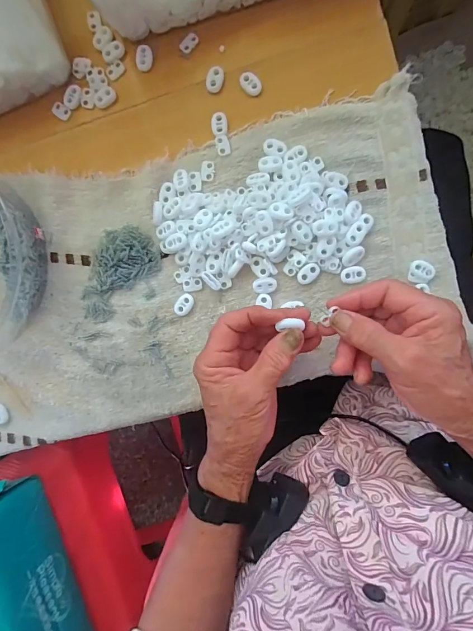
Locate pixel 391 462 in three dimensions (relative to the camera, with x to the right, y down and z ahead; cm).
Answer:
(14.3, 13.6, 33.2)

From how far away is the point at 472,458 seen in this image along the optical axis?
28.5 cm

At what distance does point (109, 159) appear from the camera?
356 mm

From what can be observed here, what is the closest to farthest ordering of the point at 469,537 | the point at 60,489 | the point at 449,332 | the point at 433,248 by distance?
the point at 449,332 < the point at 469,537 < the point at 433,248 < the point at 60,489

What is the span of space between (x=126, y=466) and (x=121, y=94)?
0.83 meters

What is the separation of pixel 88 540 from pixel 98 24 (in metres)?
0.56

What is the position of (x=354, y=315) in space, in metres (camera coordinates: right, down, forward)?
(0.090, 0.000, 0.273)

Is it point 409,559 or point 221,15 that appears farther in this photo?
point 221,15

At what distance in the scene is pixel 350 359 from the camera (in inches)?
11.12

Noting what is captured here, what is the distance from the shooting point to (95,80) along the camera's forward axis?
0.35m

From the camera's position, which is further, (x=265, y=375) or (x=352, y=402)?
(x=352, y=402)

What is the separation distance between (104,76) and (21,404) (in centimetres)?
34.1

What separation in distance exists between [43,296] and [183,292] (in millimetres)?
146

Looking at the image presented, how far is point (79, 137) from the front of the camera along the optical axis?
1.174ft

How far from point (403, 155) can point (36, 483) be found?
1.700 feet

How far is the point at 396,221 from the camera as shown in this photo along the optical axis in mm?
332

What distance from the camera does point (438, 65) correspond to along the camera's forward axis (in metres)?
0.75

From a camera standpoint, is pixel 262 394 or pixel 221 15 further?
pixel 221 15

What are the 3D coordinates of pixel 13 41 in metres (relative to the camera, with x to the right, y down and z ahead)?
(-0.186, -0.229, 0.300)

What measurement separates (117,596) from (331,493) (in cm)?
31.6

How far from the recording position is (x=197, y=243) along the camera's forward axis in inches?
13.08

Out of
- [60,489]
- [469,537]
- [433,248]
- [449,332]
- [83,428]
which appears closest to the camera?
[449,332]

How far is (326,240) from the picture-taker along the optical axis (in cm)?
32.5
